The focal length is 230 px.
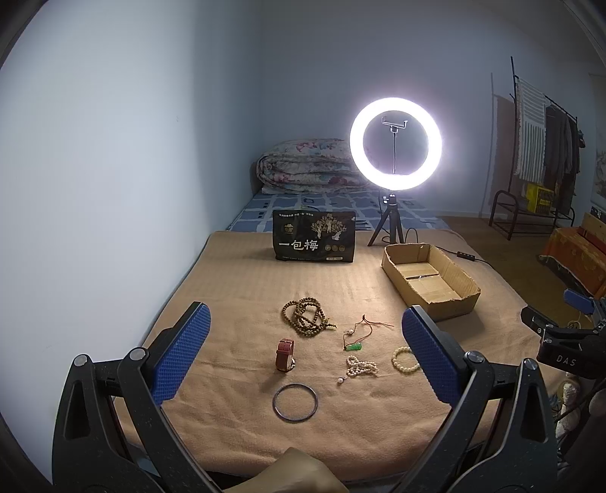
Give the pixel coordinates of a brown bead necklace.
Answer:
(305, 317)

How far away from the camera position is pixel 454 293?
49.2 cm

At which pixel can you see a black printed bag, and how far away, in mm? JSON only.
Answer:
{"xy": [314, 236], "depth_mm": 658}

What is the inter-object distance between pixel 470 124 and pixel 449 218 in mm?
946

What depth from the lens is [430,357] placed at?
0.255 feet

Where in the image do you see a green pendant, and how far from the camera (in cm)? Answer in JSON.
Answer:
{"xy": [353, 347], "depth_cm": 39.6}

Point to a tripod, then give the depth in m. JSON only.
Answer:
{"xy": [395, 144], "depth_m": 0.558}

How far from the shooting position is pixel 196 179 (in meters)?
0.677

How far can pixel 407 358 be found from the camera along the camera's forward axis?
357 millimetres

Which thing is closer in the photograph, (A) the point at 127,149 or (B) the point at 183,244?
(A) the point at 127,149

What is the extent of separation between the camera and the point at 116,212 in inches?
13.35

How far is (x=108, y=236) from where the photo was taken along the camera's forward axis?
31.9 centimetres

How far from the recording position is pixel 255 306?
1.650 feet

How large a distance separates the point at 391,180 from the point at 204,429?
0.702m

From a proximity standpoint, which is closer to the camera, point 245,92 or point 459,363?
point 459,363

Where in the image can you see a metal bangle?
(294, 402)

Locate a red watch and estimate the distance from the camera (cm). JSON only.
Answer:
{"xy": [285, 355], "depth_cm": 33.8}

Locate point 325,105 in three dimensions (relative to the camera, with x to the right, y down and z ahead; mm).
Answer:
(164, -1027, 1581)

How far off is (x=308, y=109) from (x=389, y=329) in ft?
5.481

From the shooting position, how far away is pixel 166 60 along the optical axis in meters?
0.390

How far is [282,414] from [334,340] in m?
0.178

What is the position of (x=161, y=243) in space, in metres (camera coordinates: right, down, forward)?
(-0.353, 0.009, 0.502)

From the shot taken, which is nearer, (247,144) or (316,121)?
(247,144)
